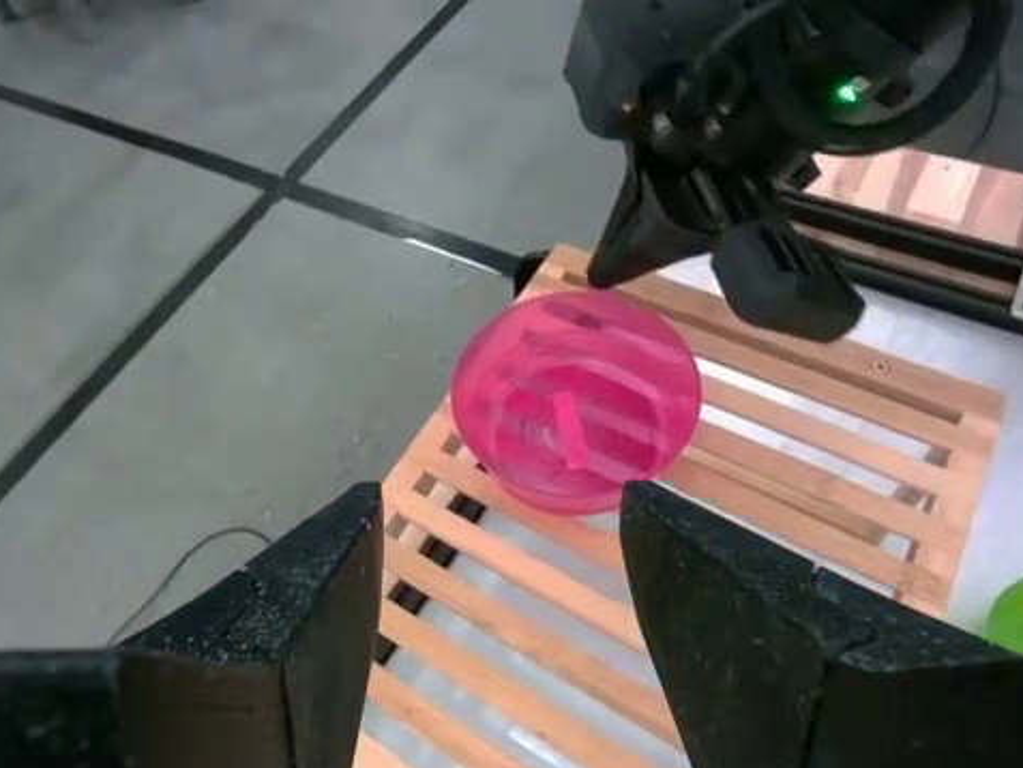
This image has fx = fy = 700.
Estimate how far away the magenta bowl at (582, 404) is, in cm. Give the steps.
Actual size ≈ 11.7 cm
Opposite edges: (490, 473), (666, 319)
Size in the image = √((666 − 490)² + (473 − 319)²) = 234 px
Distance = focal length × actual size / size in the image = 700 × 11.7 / 234 = 35.0 cm
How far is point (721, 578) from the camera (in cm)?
7.5
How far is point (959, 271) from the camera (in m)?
0.582
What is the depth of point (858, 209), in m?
0.627
